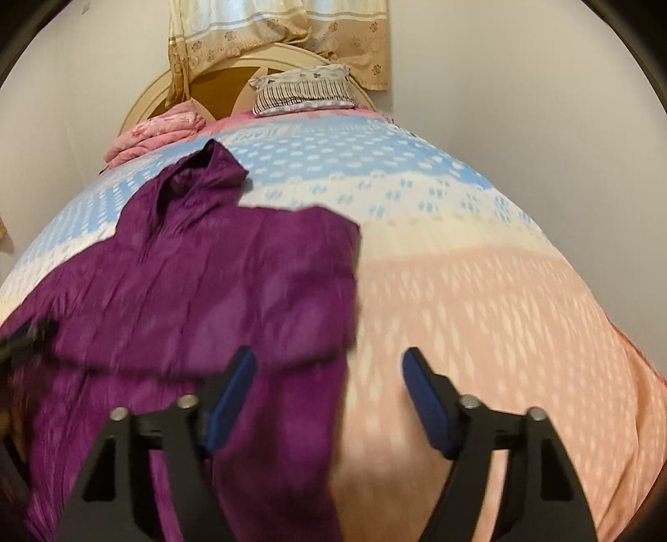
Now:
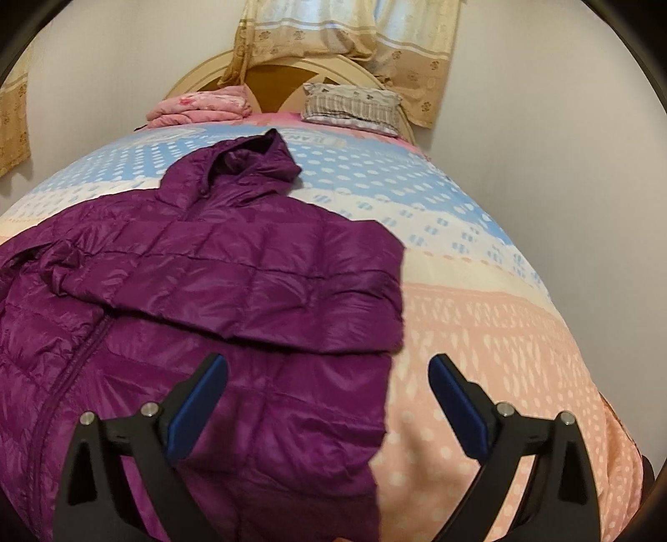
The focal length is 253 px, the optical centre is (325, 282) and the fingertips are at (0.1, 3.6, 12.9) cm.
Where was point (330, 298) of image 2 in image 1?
[274, 306]
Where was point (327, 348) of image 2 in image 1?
[276, 364]
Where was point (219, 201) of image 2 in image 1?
[168, 231]
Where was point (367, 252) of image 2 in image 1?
[307, 243]
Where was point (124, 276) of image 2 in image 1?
[92, 333]
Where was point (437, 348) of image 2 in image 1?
[406, 334]
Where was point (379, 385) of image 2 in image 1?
[336, 395]
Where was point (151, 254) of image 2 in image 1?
[112, 305]
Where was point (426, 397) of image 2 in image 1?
[394, 395]
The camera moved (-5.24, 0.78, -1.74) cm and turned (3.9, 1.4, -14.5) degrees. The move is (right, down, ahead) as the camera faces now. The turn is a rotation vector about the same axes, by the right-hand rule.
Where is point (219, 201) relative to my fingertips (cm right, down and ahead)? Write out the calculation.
In image 1: (168, 231)
Lens distortion: too large to triangulate
Depth ≈ 29.6 cm
Right of the camera ≈ -13.9 cm
Down from the camera ≈ -10.6 cm
Offset = (right, down, depth) − fingertips = (-13.9, -10.6, 29.6) − (0.1, 3.6, 12.9) = (-14.0, -14.2, 16.7) cm
Between the fingers? no
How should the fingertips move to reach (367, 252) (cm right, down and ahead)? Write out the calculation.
In image 1: (307, 243)
Lens distortion: small
Corrected for the turn = (307, 243) rotated by (-3.9, -1.4, 14.5) degrees = (309, 256)
Parallax in x = 309 − 367 = -58 px
Pixels from centre = 309 − 325 = -16 px
Depth = (focal length × move right − pixels from centre × move ahead) / parallax = (253 × (-5.24) − (-16) × (-1.74)) / (-58) = (-1325.72 − 27.84) / (-58) = -1353.56 / (-58) = 23.3 cm
Right of the camera = (x − centre x) × depth / focal length = (367 − 325) × 23.3 / 253 = 3.9 cm
Down from the camera = (y − centre y) × depth / focal length = (252 − 282) × 23.3 / 253 = -2.8 cm
Offset = (right, down, depth) − fingertips = (3.9, -2.8, 23.3) − (0.1, 3.6, 12.9) = (3.8, -6.4, 10.4) cm
Between the fingers? no
